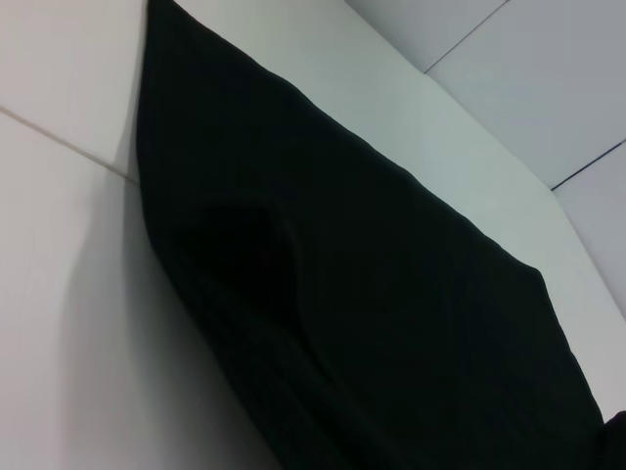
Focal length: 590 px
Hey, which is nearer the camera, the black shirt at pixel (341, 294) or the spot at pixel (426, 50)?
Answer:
black shirt at pixel (341, 294)
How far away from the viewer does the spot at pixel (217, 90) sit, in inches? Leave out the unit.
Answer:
16.1
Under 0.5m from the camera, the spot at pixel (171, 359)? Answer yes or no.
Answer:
Yes
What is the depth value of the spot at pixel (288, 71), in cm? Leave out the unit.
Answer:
52.8
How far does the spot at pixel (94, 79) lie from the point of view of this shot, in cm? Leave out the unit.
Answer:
32.2
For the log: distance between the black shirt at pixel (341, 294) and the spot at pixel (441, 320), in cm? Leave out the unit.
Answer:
11.1
